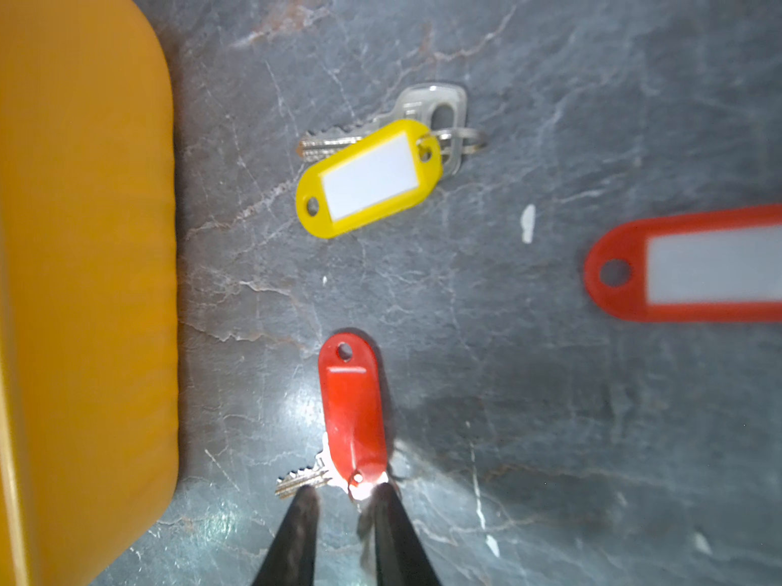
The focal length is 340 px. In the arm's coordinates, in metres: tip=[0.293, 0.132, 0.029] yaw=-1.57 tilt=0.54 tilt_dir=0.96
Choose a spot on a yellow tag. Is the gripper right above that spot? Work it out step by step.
Yellow tag: pixel (380, 177)
Spot straight below the gripper: (373, 454)
Gap right in the picture ~ 0.000 m
Gap up in the picture ~ 0.083 m
Picture right, in the arm's axes = (cos(yaw), sin(yaw)) = (cos(-1.57), sin(-1.57)) = (0.001, -1.000)
Picture up, in the arm's axes = (-sin(yaw), cos(yaw)) = (1.000, 0.001)
Move = gap right * picture right + gap up * picture up = 0.000 * (0.001, -1.000) + 0.083 * (1.000, 0.001) = (0.083, 0.000) m
Target = tip + move = (0.293, 0.132) + (0.083, 0.000) = (0.376, 0.132) m
Distance to move = sqrt(0.083**2 + 0.000**2) = 0.083 m
Lined up (within 0.02 m)? 0.083 >= 0.02, so no
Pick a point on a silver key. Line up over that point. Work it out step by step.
Silver key: pixel (420, 99)
Spot straight below the gripper: (373, 454)
Gap right in the picture ~ 0.011 m
Gap up in the picture ~ 0.102 m
Picture right, in the arm's axes = (cos(yaw), sin(yaw)) = (cos(-1.57), sin(-1.57)) = (0.001, -1.000)
Picture up, in the arm's axes = (-sin(yaw), cos(yaw)) = (1.000, 0.001)
Move = gap right * picture right + gap up * picture up = 0.011 * (0.001, -1.000) + 0.102 * (1.000, 0.001) = (0.102, -0.011) m
Target = tip + move = (0.293, 0.132) + (0.102, -0.011) = (0.395, 0.121) m
Distance to move = sqrt(0.102**2 + (-0.011)**2) = 0.103 m
Lined up before moving (within 0.02 m)? 0.103 >= 0.02, so no
